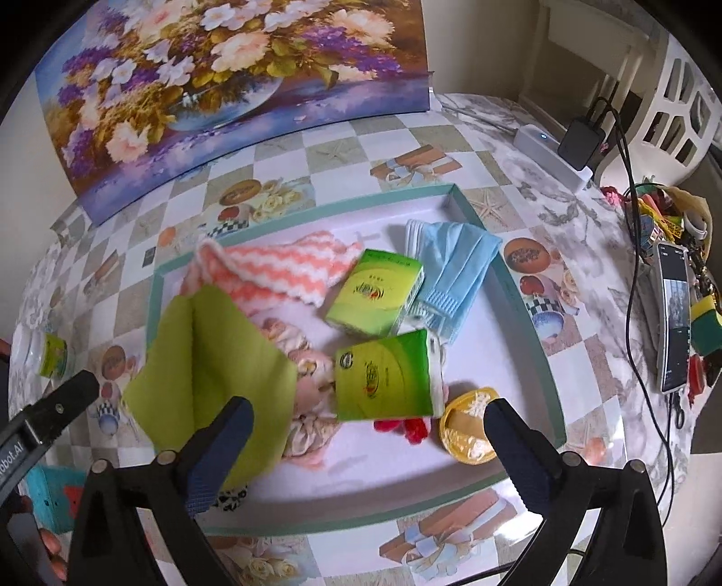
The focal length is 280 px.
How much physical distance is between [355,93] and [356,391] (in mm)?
372

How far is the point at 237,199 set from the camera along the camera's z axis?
273 millimetres

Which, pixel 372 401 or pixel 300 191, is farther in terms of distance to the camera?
pixel 300 191

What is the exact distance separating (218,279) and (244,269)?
0.73 inches

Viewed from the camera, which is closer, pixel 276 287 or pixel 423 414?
pixel 423 414

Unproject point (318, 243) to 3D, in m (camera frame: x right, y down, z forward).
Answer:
(-0.037, -0.058, 0.211)

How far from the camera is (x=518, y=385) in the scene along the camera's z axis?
0.19m

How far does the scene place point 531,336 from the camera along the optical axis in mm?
177

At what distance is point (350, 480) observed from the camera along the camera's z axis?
17.1 cm

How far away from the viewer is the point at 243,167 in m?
0.29

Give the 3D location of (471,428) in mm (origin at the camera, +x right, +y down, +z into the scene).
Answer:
(69, 73, 163)

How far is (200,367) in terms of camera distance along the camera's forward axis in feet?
0.49

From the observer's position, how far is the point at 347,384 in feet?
0.55

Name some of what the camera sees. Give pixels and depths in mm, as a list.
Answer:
- green tissue pack (388, 374): 151 mm
- green cloth (212, 361): 151 mm
- gold disc (469, 428): 163 mm
- tray (500, 331): 202 mm
- blue face mask (451, 266): 192 mm
- pink-striped towel (275, 266): 179 mm

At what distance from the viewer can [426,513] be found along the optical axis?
161 millimetres

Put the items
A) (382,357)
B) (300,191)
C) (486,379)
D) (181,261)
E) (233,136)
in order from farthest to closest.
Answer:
(233,136)
(300,191)
(181,261)
(486,379)
(382,357)

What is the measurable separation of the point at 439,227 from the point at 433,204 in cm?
4.7

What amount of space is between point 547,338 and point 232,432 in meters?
0.24
